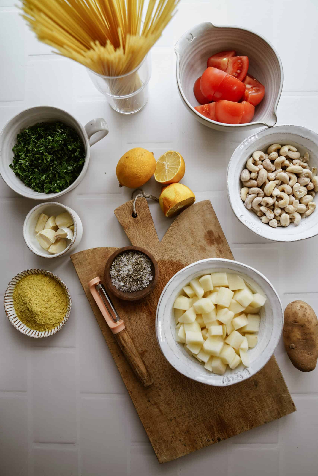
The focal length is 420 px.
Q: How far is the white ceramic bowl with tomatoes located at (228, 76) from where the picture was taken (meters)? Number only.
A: 0.565
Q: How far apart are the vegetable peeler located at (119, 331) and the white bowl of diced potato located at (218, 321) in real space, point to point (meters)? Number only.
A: 0.136
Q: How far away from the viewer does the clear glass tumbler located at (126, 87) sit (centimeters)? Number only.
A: 53.6
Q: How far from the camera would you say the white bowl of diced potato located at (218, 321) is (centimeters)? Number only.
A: 55.1
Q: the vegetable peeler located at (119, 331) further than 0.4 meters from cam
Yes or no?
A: yes
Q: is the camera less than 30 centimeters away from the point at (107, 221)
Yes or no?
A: no
